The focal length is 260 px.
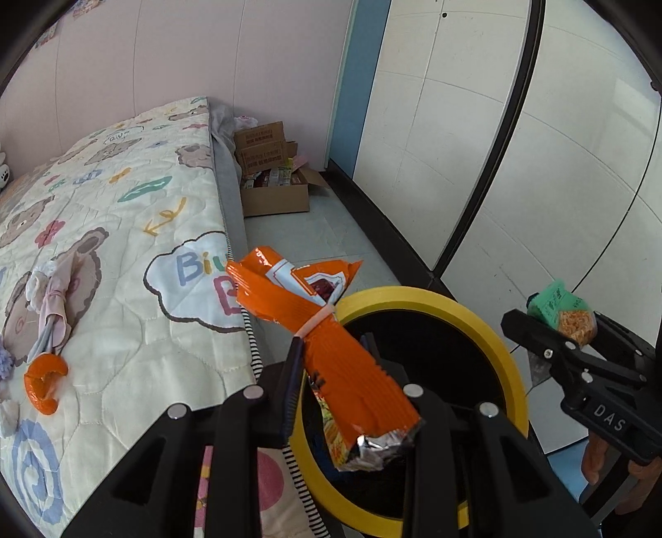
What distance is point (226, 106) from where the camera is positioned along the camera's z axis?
1052mm

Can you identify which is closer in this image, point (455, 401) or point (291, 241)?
point (455, 401)

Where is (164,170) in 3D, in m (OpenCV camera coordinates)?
(-0.324, -0.216, 0.383)

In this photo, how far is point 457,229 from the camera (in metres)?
0.729

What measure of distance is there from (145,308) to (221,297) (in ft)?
0.258

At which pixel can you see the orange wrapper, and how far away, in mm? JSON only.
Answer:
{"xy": [351, 363], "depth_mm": 92}

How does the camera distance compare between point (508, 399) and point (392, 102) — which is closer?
point (508, 399)

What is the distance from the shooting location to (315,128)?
1.389 m

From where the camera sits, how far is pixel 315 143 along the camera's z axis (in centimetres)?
147.7

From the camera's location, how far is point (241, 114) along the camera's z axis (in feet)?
3.840

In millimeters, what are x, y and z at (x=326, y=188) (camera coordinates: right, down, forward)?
(-32, -611, 1598)

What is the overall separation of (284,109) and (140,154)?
41.12 inches

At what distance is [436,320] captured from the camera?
29.8 centimetres

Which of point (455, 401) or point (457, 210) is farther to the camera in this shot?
point (457, 210)

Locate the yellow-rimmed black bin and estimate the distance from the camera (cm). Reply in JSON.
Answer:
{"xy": [502, 351], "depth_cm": 25.3}

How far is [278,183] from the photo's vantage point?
135.5 centimetres

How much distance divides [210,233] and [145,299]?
0.368 ft

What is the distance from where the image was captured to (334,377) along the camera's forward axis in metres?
0.090

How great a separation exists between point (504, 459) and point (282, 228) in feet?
4.175
